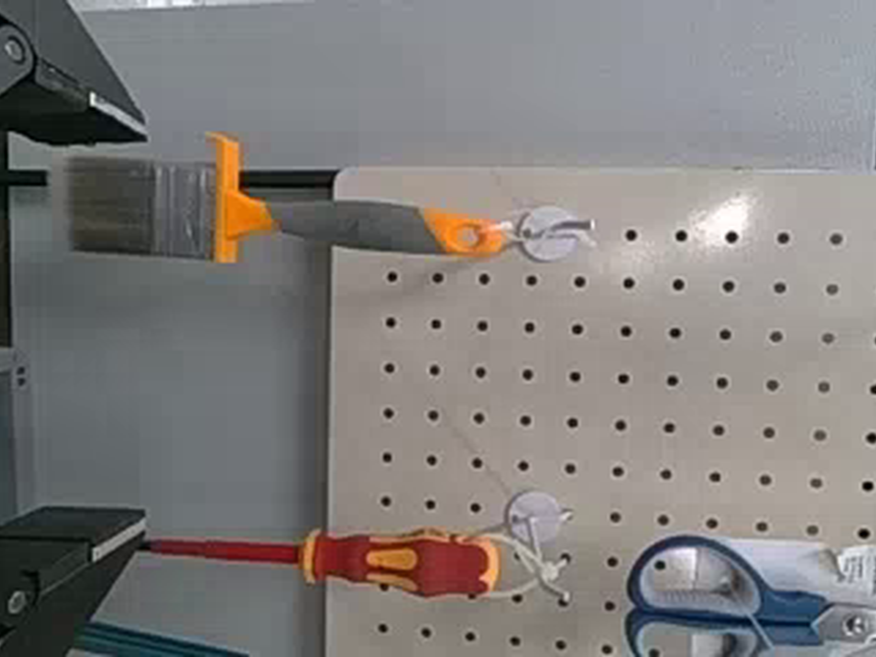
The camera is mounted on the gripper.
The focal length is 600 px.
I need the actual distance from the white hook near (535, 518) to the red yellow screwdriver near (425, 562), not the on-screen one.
10.6 centimetres
